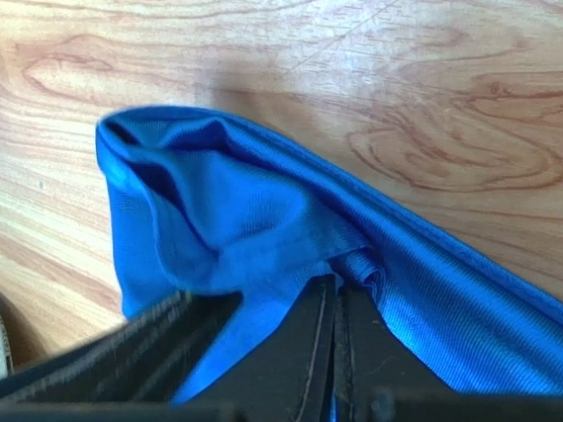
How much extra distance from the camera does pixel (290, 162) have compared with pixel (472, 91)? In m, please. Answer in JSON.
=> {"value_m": 0.032}
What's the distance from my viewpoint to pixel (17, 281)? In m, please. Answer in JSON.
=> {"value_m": 0.315}
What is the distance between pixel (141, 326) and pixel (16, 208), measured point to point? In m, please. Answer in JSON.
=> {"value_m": 0.167}
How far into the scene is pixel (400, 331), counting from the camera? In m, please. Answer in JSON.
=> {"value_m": 0.143}
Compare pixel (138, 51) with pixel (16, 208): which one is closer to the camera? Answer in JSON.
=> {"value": "pixel (138, 51)"}
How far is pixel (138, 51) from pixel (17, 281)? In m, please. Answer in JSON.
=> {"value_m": 0.185}
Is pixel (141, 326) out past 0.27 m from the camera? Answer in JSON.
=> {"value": false}
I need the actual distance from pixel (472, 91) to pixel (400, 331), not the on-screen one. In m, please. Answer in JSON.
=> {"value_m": 0.058}
